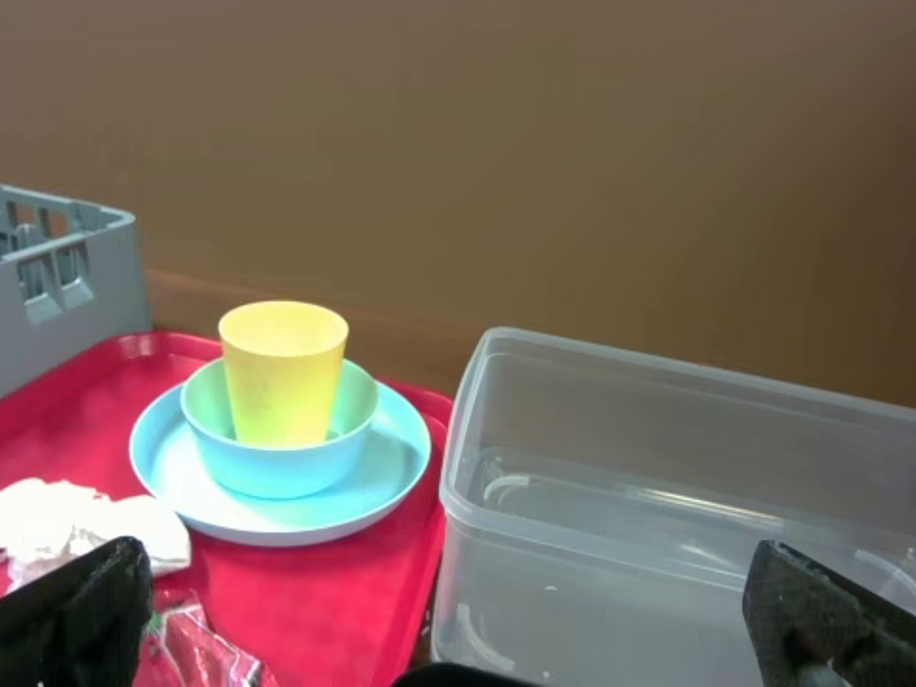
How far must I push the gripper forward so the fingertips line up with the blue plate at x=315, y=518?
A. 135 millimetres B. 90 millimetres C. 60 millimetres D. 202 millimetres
D
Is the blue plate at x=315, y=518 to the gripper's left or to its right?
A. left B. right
A
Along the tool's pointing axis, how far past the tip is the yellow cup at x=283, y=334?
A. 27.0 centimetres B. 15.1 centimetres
A
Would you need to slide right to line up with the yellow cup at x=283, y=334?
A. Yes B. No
B
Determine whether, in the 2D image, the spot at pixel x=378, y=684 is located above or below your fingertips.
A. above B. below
B
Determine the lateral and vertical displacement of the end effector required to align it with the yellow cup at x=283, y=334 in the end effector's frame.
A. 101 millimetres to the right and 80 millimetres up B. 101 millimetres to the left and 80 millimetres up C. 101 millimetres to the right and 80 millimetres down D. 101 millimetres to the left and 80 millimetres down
D
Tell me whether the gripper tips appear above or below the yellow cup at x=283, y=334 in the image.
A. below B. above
A
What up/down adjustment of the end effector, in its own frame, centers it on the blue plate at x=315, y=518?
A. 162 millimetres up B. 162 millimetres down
B
